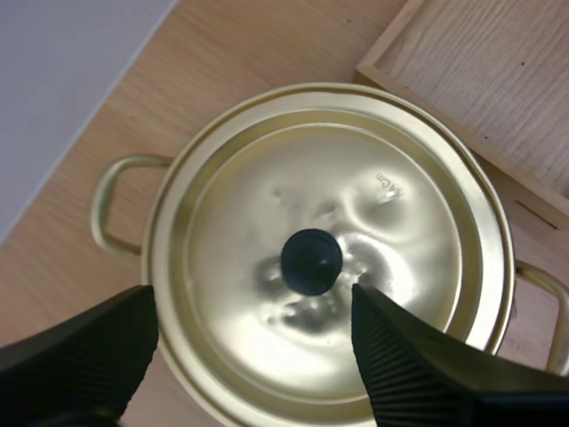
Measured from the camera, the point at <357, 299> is 11 cm away.
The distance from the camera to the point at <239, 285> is 17 cm.
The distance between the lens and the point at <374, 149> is 17 cm.
